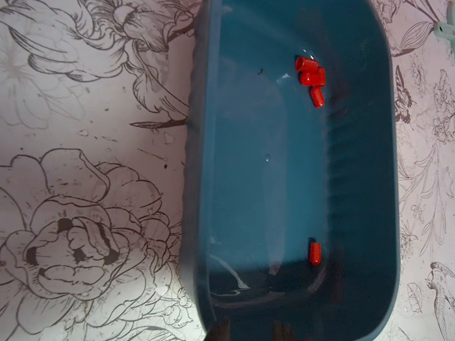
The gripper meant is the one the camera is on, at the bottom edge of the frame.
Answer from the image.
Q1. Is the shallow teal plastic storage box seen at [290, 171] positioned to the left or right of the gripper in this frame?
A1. right

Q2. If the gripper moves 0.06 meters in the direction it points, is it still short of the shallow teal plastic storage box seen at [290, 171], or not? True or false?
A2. True

